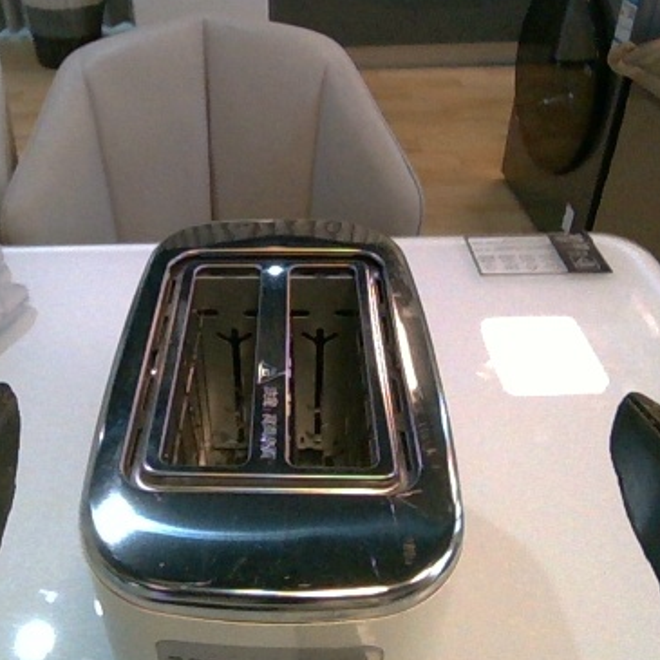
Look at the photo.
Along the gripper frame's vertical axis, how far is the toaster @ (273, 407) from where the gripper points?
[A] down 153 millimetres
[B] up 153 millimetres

A

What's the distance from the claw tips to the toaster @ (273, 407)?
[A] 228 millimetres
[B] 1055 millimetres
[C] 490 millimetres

A

